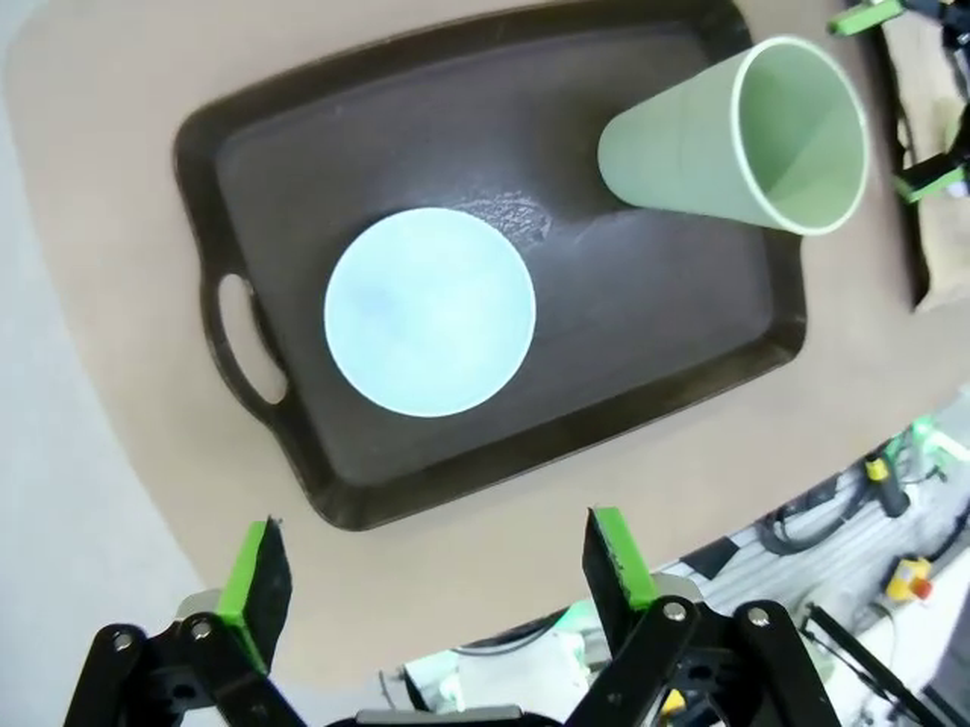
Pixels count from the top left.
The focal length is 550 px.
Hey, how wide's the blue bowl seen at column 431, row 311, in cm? 11.5 cm
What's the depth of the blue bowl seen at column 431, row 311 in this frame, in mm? 295 mm
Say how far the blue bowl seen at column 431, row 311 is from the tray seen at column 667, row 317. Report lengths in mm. 182 mm
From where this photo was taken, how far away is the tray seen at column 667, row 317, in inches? 14.9 in
